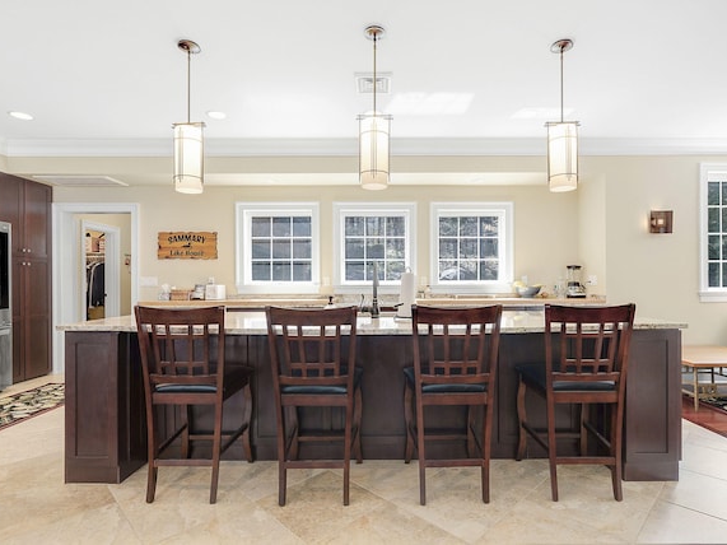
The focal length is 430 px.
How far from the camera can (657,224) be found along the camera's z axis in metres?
4.45

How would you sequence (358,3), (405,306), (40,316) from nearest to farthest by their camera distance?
(358,3)
(405,306)
(40,316)

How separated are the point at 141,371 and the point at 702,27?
3876 millimetres

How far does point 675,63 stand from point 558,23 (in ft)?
3.58

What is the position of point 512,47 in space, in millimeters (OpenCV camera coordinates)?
(948, -1428, 2694)

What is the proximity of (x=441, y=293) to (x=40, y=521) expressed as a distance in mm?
4129

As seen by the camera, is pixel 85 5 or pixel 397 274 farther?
pixel 397 274

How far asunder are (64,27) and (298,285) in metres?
3.36

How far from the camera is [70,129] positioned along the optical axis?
4.19 meters

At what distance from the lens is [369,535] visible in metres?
1.92

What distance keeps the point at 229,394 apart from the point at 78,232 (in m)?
4.48

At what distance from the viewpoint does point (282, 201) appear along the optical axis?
531cm

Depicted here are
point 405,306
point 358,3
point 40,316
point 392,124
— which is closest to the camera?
point 358,3

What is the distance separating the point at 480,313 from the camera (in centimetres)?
206

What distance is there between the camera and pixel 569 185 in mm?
2537

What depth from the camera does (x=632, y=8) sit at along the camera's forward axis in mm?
2297

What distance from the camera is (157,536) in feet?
6.37

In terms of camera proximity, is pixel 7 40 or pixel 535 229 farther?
pixel 535 229

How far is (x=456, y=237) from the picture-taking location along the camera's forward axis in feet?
17.5

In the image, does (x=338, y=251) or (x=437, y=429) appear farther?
(x=338, y=251)

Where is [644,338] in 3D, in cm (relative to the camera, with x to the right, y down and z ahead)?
(158, 37, 236)

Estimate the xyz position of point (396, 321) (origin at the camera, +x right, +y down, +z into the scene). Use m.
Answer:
(0.21, 0.31, 2.65)

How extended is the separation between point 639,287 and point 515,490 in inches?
129
